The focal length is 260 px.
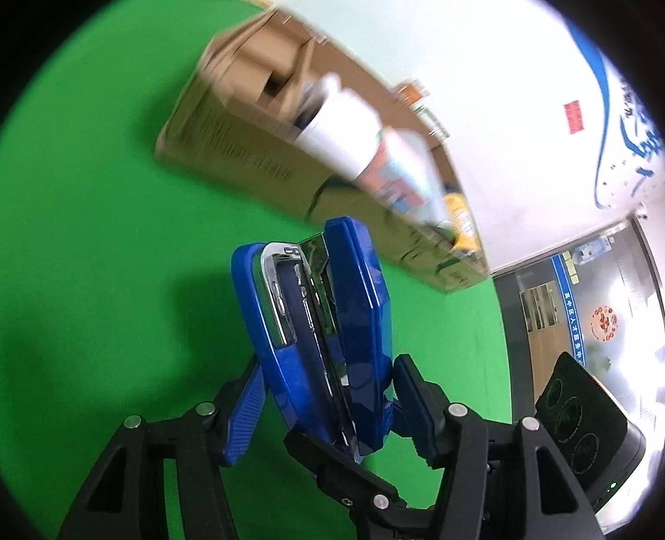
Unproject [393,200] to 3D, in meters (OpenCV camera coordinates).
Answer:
(0.049, -0.057, 0.203)

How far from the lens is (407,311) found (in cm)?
30.0

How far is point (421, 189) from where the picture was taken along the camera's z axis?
0.208 metres

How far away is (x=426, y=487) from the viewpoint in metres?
0.222

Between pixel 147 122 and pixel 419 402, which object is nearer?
pixel 419 402

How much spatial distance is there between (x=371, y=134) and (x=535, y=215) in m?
1.937

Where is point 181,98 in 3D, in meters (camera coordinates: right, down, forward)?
(-0.085, -0.100, 0.108)

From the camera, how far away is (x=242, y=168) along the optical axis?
0.156 metres

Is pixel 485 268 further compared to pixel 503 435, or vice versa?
pixel 485 268

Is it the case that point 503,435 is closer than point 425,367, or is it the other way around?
point 503,435

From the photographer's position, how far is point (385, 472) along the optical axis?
0.194 m

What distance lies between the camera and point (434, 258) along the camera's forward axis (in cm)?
26.9

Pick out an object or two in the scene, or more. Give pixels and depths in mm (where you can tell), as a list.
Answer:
- blue stapler [325, 334]: 112 mm
- dark doorway [585, 313]

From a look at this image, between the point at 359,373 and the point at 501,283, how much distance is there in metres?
2.696

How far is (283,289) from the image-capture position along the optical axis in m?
0.108

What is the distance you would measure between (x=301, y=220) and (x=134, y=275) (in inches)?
5.27

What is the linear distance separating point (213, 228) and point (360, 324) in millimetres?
126

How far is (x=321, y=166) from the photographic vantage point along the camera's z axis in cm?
16.0
